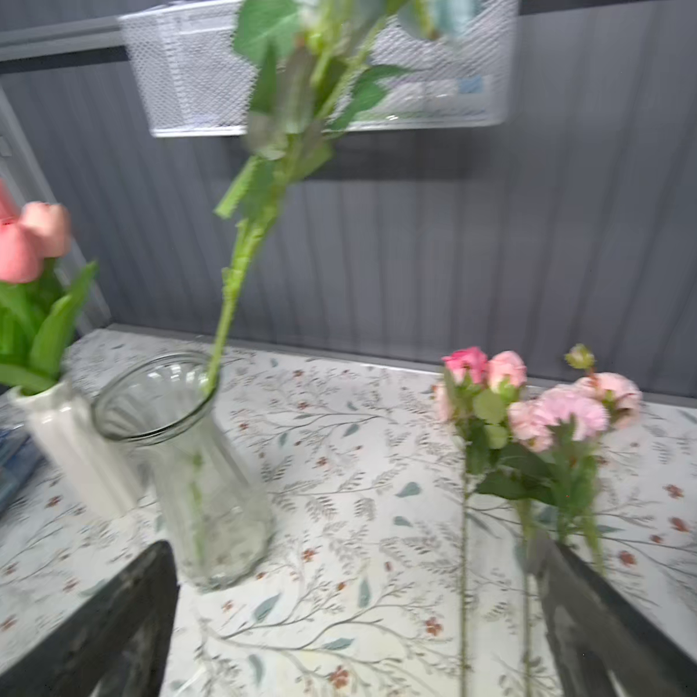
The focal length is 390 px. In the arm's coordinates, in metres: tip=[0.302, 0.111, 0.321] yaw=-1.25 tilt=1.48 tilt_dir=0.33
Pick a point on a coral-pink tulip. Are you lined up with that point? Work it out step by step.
Coral-pink tulip: at (13, 262)
Spot straight below the gripper: below the picture
Offset right in the picture ~ -0.264 m
Offset up in the picture ~ 0.221 m
Picture right, in the arm's axes = (cos(yaw), sin(yaw)) = (cos(-1.25), sin(-1.25)) = (0.315, -0.949)
Picture up, in the arm's axes = (-sin(yaw), cos(yaw)) = (0.949, 0.315)
Move = offset right * picture right + offset up * picture up = -0.264 * (0.315, -0.949) + 0.221 * (0.949, 0.315) = (0.127, 0.320) m
New position = tip + move = (0.302, 0.111) + (0.127, 0.320) = (0.429, 0.431) m
Distance to move = sqrt(0.127**2 + 0.320**2) = 0.344 m
Lined up (within 0.02 m)? 0.344 >= 0.02, so no
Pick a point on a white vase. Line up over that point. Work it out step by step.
White vase: at (90, 460)
Spot straight below the gripper: below the picture
Offset right in the picture ~ -0.308 m
Offset up in the picture ~ 0.234 m
Picture right, in the arm's axes = (cos(yaw), sin(yaw)) = (cos(-1.25), sin(-1.25)) = (0.315, -0.949)
Picture up, in the arm's axes = (-sin(yaw), cos(yaw)) = (0.949, 0.315)
Move = offset right * picture right + offset up * picture up = -0.308 * (0.315, -0.949) + 0.234 * (0.949, 0.315) = (0.125, 0.366) m
New position = tip + move = (0.302, 0.111) + (0.125, 0.366) = (0.427, 0.477) m
Distance to move = sqrt(0.125**2 + 0.366**2) = 0.387 m
Already lined up (within 0.02 m)? 0.387 >= 0.02, so no
